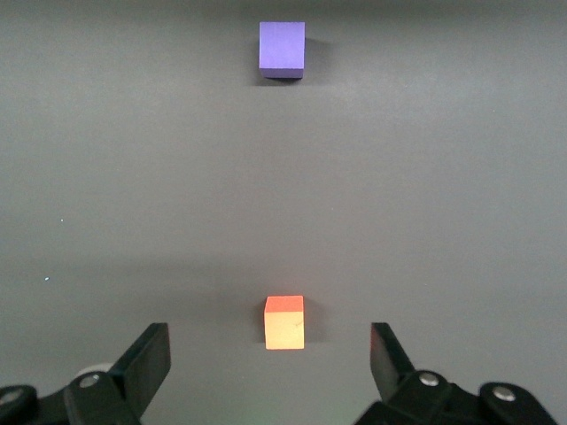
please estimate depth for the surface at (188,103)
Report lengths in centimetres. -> roughly 53.4 cm
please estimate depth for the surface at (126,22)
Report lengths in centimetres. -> roughly 51.6 cm
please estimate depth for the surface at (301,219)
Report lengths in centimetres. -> roughly 56.0 cm
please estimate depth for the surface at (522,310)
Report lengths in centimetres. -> roughly 57.5 cm
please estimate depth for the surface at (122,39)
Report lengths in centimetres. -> roughly 52.0 cm
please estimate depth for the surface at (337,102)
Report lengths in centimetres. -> roughly 52.7 cm
